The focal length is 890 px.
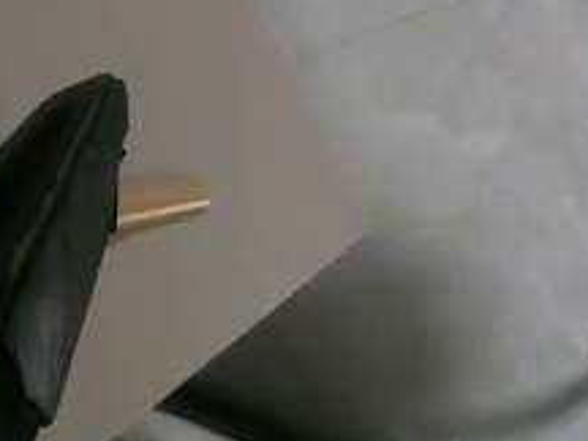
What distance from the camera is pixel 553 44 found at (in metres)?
0.726

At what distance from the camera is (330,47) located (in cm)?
76.0

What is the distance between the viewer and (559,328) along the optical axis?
74.6 cm

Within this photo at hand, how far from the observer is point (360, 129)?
2.501ft

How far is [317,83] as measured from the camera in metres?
0.767

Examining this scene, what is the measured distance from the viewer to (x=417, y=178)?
29.80 inches

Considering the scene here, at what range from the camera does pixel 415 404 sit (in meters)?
0.779

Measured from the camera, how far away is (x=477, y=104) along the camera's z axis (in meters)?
0.743
